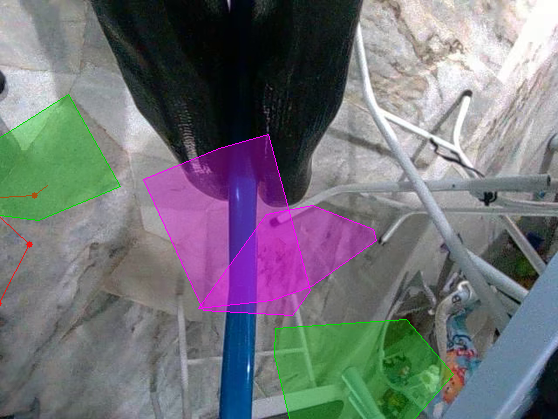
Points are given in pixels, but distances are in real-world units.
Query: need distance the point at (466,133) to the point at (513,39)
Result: around 0.310 metres
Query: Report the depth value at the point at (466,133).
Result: around 1.242 metres
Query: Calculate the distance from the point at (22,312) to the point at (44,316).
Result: around 0.050 metres
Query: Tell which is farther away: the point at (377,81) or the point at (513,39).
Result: the point at (513,39)
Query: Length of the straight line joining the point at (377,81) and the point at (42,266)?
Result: around 0.978 metres
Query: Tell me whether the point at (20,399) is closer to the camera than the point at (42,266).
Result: no
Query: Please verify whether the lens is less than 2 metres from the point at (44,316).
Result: yes
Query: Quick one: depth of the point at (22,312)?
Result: around 0.861 metres
